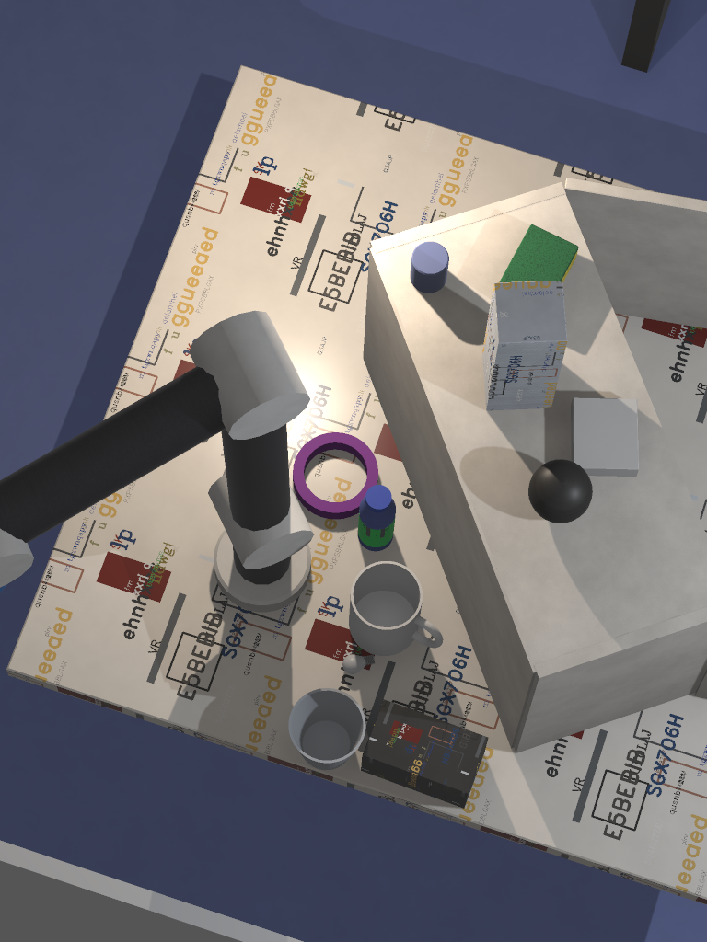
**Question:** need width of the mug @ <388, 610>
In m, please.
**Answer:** 0.1 metres

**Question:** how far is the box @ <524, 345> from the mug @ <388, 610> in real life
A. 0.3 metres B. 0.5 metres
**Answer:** B.

